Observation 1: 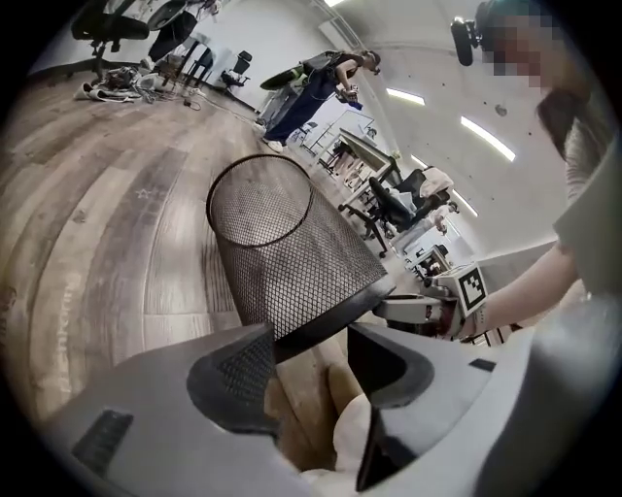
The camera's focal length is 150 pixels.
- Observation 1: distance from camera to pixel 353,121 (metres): 3.80
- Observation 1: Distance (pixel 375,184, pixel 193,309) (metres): 1.47
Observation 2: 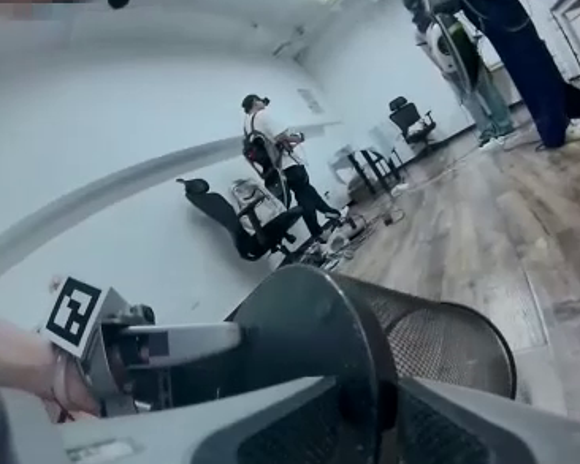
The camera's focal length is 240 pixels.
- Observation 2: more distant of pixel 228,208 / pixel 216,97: pixel 216,97
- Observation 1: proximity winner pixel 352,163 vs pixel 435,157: pixel 352,163
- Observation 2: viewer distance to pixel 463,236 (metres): 0.68
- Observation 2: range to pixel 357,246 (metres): 1.49
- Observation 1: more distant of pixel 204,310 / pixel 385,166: pixel 385,166
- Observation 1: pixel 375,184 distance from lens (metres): 1.24
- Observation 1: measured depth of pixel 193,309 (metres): 0.19
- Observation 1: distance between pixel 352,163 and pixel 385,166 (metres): 2.54
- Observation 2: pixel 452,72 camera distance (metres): 1.50
